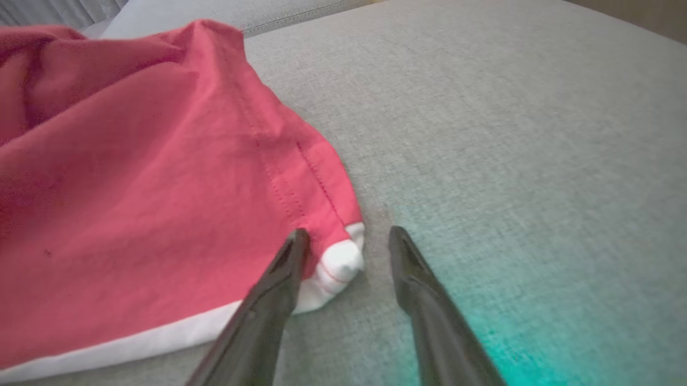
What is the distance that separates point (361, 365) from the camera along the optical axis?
0.078m

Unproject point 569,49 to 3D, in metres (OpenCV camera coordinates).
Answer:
(0.143, -0.105, 0.161)

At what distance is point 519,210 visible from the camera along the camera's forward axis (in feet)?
0.324

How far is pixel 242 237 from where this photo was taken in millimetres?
101

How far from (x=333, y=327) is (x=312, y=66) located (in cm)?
17.1

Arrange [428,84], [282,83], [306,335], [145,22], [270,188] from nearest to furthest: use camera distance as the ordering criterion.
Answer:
[306,335], [270,188], [428,84], [282,83], [145,22]

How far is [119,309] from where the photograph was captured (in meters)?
0.090

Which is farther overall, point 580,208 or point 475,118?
point 475,118

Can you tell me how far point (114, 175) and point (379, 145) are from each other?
0.367ft

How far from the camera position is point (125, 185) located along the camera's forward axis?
10.2 centimetres

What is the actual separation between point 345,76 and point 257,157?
0.306 feet

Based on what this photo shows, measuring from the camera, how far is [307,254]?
9.6 centimetres

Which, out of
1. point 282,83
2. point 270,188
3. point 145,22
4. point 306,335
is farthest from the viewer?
point 145,22

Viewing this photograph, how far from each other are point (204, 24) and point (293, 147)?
0.075 meters

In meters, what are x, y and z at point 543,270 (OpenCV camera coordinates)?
(0.066, 0.019, 0.086)

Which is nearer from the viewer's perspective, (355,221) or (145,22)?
(355,221)

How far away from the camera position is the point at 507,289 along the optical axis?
84 mm

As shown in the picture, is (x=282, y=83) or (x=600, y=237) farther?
(x=282, y=83)

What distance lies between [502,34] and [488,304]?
195 mm

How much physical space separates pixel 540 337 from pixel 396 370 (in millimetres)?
44

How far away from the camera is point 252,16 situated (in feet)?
1.369

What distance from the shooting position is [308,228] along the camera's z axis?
0.103 meters

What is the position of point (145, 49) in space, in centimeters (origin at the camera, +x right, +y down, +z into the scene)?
(-8.7, -7.3, 11.2)
